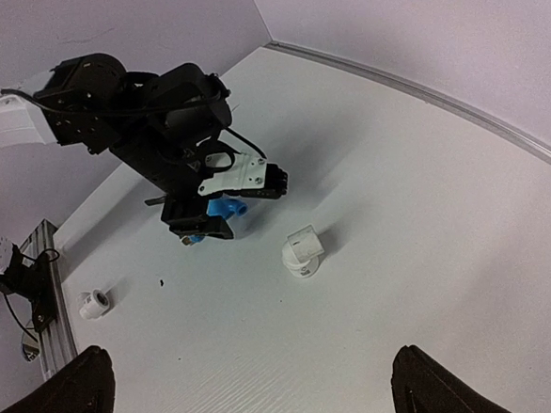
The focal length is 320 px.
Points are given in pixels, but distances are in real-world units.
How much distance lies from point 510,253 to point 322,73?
463 millimetres

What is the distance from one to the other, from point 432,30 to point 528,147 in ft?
0.72

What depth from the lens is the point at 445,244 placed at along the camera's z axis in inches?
13.31

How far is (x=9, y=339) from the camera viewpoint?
1.696ft

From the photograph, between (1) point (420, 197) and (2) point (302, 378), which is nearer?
(2) point (302, 378)

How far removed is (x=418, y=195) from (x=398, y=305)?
143 mm

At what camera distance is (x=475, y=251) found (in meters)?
0.32

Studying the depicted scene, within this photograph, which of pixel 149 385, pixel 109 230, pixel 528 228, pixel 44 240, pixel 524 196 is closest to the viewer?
pixel 528 228

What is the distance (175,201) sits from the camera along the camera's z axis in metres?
0.37

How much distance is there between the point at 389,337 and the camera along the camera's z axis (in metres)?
0.31

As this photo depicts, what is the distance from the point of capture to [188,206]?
0.36 metres

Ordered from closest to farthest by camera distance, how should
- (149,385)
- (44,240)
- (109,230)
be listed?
1. (149,385)
2. (109,230)
3. (44,240)

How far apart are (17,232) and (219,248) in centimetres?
57.2

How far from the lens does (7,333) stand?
1.736ft

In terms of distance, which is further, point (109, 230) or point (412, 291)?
point (109, 230)

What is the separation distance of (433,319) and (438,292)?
0.100 ft

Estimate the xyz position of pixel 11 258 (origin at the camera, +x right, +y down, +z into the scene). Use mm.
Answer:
(-493, 98, 462)

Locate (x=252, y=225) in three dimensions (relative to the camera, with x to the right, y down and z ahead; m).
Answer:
(-0.032, 0.026, 0.455)

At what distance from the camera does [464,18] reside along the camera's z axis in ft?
1.10

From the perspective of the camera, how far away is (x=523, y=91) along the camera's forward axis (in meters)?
0.34

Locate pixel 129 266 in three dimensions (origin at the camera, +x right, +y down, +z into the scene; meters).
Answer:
(-0.246, 0.102, 0.502)

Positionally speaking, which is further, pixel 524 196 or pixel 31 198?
pixel 31 198

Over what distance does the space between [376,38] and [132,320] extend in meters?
0.62
